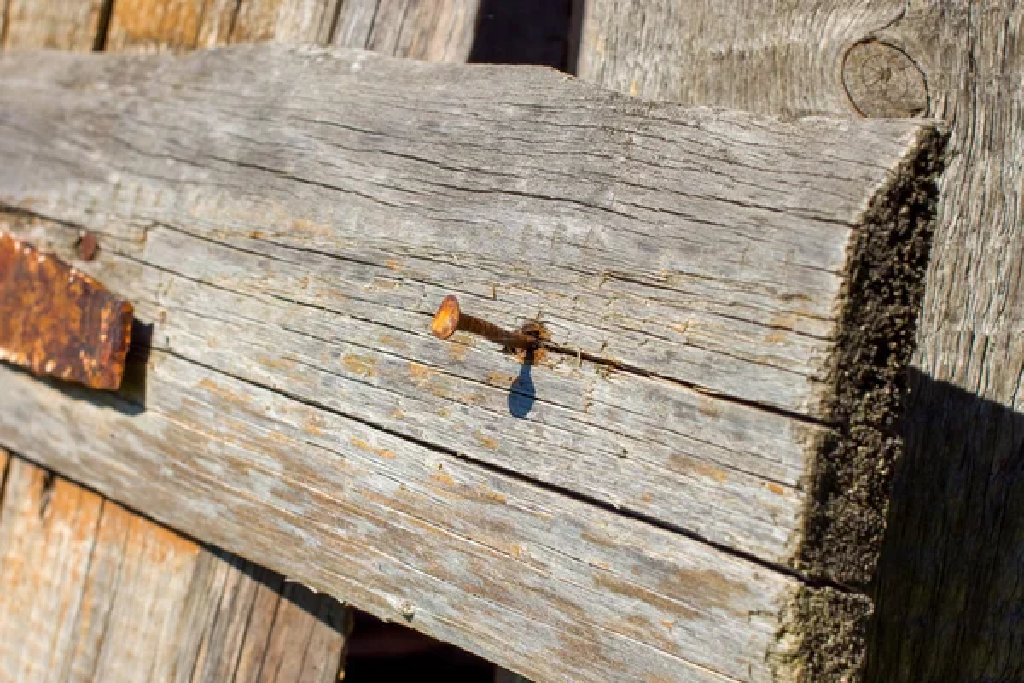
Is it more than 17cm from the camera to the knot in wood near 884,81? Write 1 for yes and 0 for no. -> 1
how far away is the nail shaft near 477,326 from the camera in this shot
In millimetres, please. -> About 371mm from the camera.
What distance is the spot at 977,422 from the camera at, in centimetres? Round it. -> The camera is 41cm from the spot at 977,422.
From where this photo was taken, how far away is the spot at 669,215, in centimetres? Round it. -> 36cm, roughly.
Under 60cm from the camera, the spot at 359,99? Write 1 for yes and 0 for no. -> 1
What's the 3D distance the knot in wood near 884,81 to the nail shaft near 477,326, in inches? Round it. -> About 5in, straight-line.
